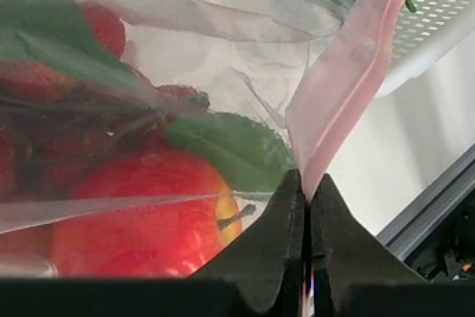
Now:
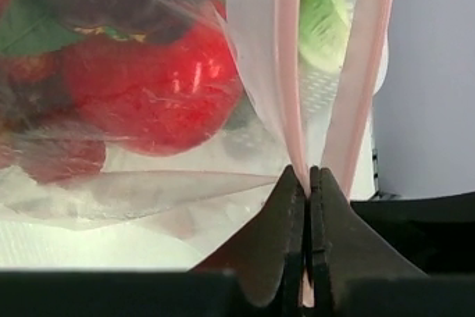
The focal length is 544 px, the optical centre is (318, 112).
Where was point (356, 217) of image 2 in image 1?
on the gripper
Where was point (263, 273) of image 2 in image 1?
on the gripper
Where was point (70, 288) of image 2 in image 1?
on the gripper
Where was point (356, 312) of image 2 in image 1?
on the gripper
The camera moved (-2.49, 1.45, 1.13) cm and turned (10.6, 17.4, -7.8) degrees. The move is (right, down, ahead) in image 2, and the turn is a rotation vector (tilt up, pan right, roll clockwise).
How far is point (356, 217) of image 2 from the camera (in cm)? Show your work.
Same point in image 1: it moves with the camera, so can't triangulate
Estimated depth ≈ 10.5 cm
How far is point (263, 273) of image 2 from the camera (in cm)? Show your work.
Same point in image 1: it moves with the camera, so can't triangulate
Estimated depth ≈ 7.8 cm
